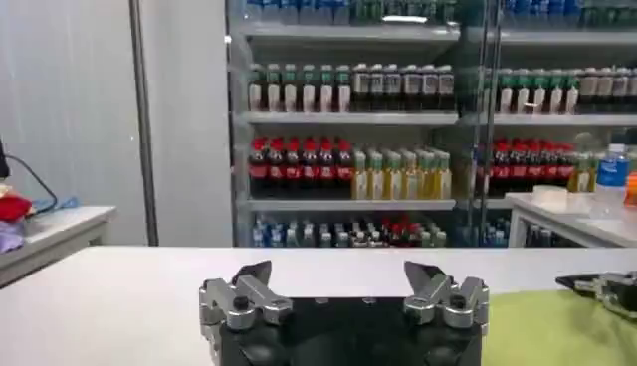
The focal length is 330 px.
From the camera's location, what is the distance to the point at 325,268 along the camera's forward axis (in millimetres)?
584

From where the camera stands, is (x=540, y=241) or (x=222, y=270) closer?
(x=222, y=270)

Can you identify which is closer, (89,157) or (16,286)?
(16,286)

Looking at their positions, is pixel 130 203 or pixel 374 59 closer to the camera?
pixel 374 59

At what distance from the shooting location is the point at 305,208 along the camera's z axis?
4.454 feet

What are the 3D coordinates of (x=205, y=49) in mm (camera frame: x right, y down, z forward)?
(-639, -773, 1830)

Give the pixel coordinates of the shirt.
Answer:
(557, 329)

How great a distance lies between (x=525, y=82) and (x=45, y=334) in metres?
1.68

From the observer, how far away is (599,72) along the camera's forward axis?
1403 mm

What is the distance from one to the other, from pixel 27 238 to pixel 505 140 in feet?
5.74

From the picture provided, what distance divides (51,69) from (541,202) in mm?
2477

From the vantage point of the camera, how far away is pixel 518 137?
5.405ft

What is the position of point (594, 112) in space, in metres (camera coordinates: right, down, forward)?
(1.220, -0.330, 1.446)

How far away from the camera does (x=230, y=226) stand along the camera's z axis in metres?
2.00

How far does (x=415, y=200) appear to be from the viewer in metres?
1.39

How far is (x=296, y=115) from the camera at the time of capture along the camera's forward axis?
132.8cm

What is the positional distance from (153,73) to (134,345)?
1.84 m

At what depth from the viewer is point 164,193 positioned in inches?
76.88
